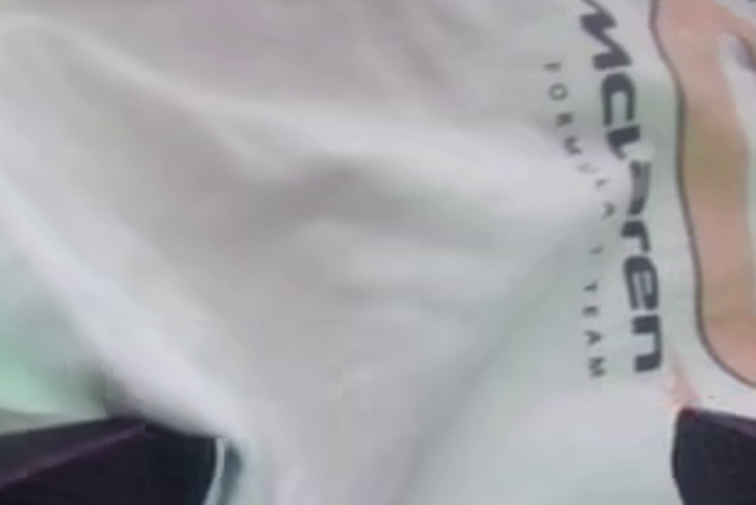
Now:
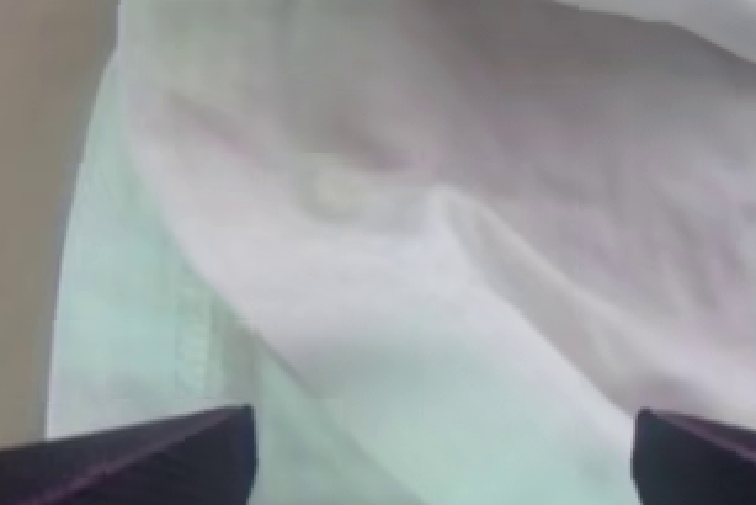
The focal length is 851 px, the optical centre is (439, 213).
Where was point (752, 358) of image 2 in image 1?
[511, 132]
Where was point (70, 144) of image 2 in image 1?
out of view
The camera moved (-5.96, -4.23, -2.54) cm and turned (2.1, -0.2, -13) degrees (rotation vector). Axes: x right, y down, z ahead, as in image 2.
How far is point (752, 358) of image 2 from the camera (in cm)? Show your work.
In image 1: (511, 132)
Lens distortion: too large to triangulate
Estimated depth ~ 19.7 cm
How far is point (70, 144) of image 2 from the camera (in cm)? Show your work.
In image 1: out of view, so can't triangulate
Estimated depth ~ 14.3 cm
